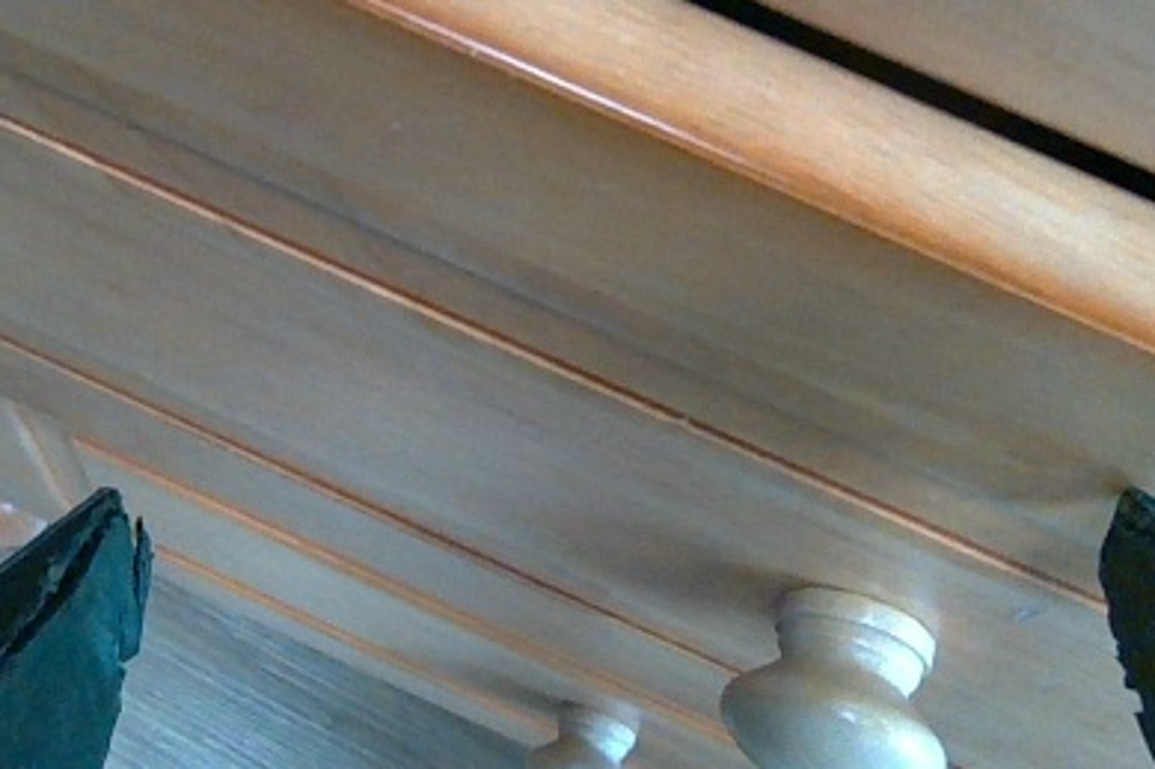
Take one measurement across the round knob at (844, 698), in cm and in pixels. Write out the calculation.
True span ≈ 1.8 cm
Edges: (774, 663), (941, 747)
Span in the image = √((941 − 774)² + (747 − 663)²) = 187 px
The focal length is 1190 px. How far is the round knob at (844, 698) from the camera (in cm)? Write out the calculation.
Distance = focal length × true span / span in the image = 1190 × 1.8 / 187 = 11.5 cm
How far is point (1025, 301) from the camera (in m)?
0.081
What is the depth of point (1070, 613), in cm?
11.4
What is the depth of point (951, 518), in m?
0.106
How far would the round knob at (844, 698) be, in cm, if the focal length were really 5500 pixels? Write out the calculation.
Distance = focal length × true span / span in the image = 5500 × 1.8 / 187 = 52.9 cm
